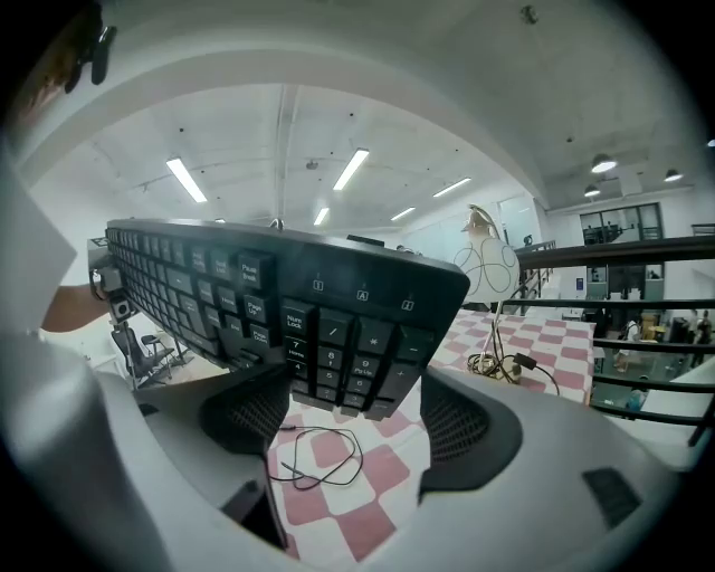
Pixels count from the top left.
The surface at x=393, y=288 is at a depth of 9.0 cm.
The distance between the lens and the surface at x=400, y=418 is 29.8 cm.
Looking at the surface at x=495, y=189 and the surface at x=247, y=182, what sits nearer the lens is the surface at x=247, y=182.
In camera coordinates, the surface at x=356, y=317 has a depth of 8.6 cm.
